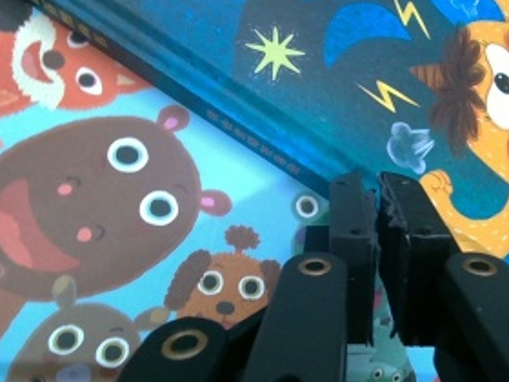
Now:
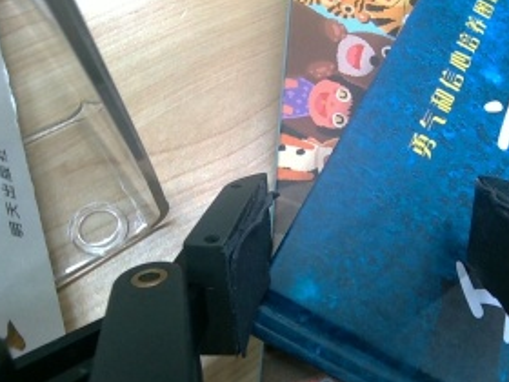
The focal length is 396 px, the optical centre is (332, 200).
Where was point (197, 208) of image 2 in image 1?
out of view
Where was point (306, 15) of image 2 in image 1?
out of view
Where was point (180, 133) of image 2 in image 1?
out of view
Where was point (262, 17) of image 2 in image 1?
out of view
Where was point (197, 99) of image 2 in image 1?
out of view
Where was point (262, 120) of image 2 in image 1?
out of view
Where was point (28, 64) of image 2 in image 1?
out of view
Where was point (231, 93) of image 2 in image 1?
out of view
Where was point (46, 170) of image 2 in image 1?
out of view
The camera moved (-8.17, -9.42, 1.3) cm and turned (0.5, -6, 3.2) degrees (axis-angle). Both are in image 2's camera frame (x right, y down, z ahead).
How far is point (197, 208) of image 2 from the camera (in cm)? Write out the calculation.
Match in image 1: out of view, so can't triangulate
Estimated depth: about 12.4 cm
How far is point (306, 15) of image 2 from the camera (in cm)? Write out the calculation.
Match in image 1: out of view, so can't triangulate
Estimated depth: about 13.3 cm
